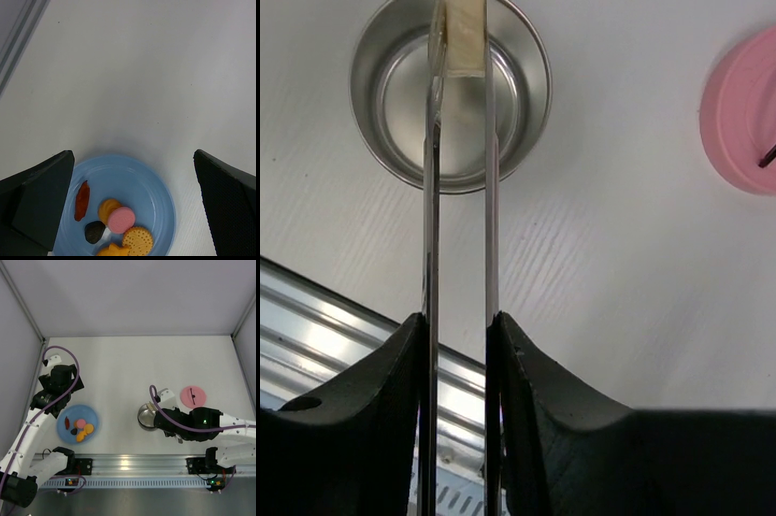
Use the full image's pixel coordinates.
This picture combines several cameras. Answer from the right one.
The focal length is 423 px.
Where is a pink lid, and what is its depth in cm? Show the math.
Location: (760, 107)
Endpoints: (755, 35), (755, 194)
Span in the image = 194 - 35 = 159 px
Physical span ≈ 11.2 cm
Distance from the camera = focal length × physical span / span in the image = 423 × 11.2 / 159 = 29.8 cm
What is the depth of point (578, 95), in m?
0.306
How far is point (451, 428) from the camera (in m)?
0.347
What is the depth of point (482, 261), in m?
0.324
